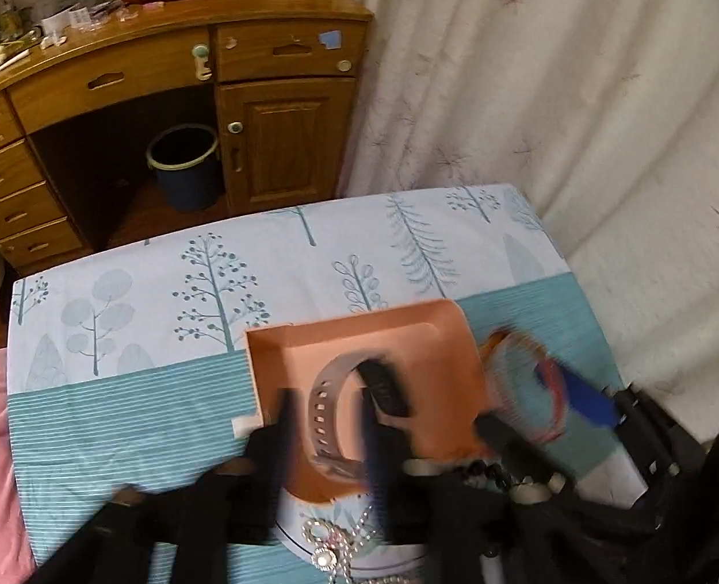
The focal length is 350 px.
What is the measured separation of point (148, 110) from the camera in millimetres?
935

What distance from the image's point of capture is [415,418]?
279 mm

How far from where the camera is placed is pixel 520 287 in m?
0.378

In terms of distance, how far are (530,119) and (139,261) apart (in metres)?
0.546

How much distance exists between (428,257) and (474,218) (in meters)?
0.099

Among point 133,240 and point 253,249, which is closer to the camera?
point 253,249

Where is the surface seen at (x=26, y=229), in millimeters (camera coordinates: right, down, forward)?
(-977, -209, 690)

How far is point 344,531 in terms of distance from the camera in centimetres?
22.6

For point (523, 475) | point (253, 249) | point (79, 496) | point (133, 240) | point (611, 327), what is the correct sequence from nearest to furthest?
point (523, 475)
point (79, 496)
point (253, 249)
point (611, 327)
point (133, 240)

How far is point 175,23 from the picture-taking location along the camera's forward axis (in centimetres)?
48.0

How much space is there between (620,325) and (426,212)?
0.289 metres

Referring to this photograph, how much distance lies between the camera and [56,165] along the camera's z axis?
2.136 ft

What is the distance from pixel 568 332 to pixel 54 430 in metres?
0.538

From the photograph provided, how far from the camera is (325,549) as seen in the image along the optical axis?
0.709ft

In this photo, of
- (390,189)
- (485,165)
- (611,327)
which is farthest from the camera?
(390,189)

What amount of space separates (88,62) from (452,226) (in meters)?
0.766

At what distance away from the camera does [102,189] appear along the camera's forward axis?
99.2 centimetres

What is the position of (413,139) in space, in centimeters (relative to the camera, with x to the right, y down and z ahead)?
(10.6, -28.7, 62.1)

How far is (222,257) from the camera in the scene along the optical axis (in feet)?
1.045

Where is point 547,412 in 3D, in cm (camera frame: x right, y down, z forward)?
(19.5, 11.8, 31.1)

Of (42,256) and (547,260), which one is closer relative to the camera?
(547,260)

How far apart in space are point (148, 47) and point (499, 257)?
0.749m

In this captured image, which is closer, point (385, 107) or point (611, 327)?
point (611, 327)
